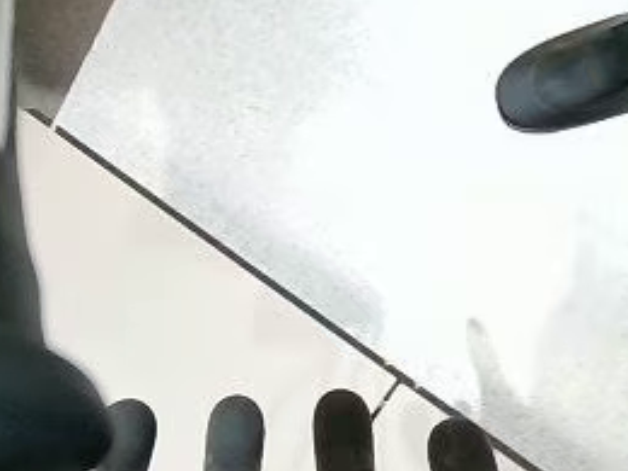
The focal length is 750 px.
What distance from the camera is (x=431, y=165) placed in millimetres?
615

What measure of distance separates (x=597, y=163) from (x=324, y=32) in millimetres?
237

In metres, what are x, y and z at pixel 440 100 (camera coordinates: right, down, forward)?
(0.099, -0.106, 0.617)

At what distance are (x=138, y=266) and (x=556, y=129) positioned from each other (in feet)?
1.112

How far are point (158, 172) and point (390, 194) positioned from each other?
206mm

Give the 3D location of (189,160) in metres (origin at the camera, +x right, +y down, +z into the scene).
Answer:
(-0.109, -0.066, 0.662)

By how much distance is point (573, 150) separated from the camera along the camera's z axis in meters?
0.593

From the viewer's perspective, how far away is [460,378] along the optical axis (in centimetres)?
60.1

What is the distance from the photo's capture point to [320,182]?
24.99 inches

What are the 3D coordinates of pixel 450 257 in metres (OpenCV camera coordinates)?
(0.107, 0.018, 0.609)

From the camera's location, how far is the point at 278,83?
2.125 feet

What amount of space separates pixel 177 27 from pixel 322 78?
14.1 cm

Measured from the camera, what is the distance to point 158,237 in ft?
1.650

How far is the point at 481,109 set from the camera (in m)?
0.610

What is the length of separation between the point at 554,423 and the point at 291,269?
235 millimetres

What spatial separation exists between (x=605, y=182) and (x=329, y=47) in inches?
9.40

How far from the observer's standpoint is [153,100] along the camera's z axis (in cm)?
67.4

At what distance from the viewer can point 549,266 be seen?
1.944ft
